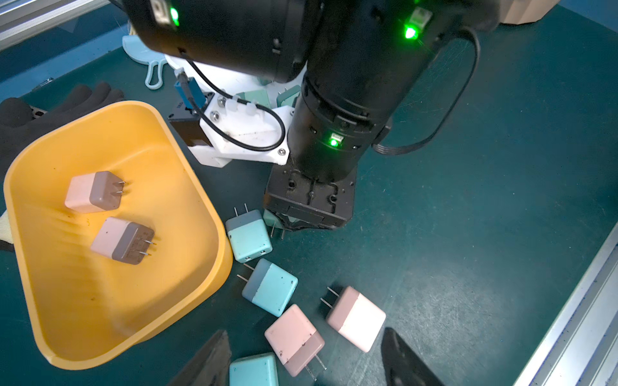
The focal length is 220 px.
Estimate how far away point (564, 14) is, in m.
0.389
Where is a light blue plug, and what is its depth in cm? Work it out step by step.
Pixel: (271, 284)
Edge pixels: (250, 276), (290, 298)
Size in pixels = √((290 − 250)² + (298 − 276)²) = 46 px
True size ≈ 4.4 cm
Depth = focal length × true size ÷ size in pixels = 220 × 4.4 ÷ 46 = 21.0 cm
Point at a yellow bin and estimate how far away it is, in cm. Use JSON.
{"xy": [101, 303], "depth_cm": 22.4}
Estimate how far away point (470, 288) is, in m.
0.236
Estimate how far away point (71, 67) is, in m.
0.363
